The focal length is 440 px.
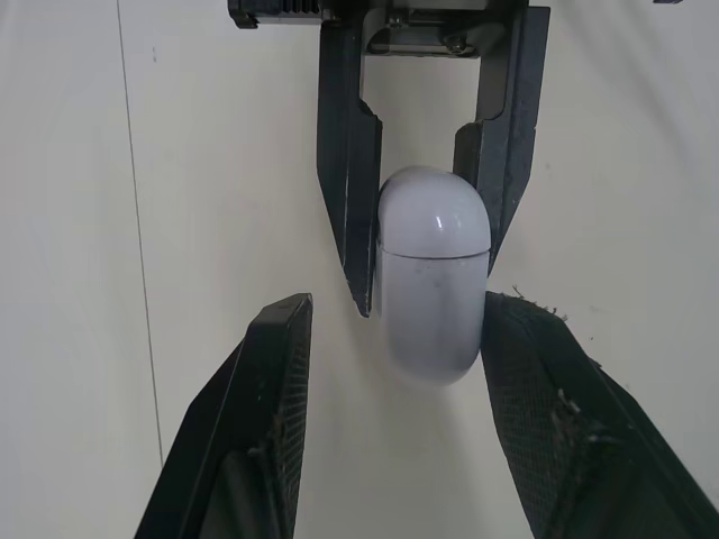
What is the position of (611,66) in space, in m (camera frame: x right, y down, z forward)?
(0.122, -0.098, 0.208)

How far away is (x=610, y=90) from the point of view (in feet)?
0.68

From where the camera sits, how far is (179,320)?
0.760 ft

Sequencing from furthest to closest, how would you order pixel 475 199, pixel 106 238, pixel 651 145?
1. pixel 106 238
2. pixel 651 145
3. pixel 475 199

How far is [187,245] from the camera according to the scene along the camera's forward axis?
24.1 cm

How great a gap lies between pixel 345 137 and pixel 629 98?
17.6cm

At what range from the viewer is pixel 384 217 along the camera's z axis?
9.4 cm

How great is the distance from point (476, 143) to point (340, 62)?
0.04 meters

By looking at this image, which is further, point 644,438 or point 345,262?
point 345,262

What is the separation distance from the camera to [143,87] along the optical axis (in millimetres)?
273

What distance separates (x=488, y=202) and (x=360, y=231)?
30mm

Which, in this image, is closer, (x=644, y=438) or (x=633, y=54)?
(x=644, y=438)

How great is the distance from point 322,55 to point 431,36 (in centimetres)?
3.2

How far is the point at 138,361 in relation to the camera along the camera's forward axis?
23.2cm

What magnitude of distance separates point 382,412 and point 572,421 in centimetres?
12.9

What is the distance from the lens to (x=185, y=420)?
0.214 ft

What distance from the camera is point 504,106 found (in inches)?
3.88

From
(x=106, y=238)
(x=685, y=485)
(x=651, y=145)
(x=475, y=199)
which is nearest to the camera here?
(x=685, y=485)

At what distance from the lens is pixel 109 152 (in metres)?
0.27

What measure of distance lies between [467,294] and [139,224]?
0.737ft

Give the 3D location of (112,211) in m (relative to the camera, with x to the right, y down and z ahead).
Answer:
(-0.146, -0.035, 0.257)

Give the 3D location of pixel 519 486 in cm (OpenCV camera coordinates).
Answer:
(2.8, 3.8, 7.7)

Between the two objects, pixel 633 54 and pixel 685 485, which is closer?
pixel 685 485
